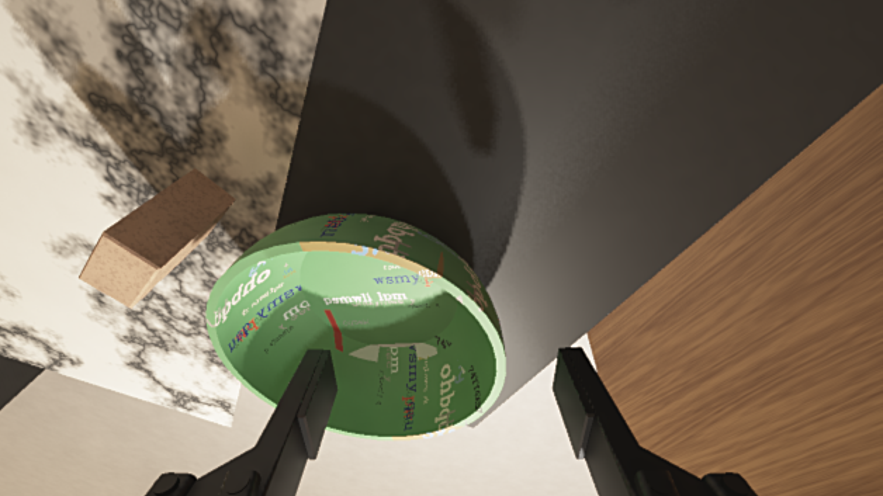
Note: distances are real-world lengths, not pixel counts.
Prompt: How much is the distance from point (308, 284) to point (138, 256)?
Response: about 77 mm

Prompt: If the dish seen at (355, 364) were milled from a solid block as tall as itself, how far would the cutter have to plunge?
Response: about 44 mm

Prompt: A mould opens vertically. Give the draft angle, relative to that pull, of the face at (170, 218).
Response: about 0°

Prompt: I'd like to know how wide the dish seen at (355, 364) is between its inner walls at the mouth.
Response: about 118 mm

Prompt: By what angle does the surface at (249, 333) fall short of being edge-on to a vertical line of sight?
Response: about 13°

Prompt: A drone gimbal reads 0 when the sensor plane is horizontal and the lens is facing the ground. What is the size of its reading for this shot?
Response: about 36°

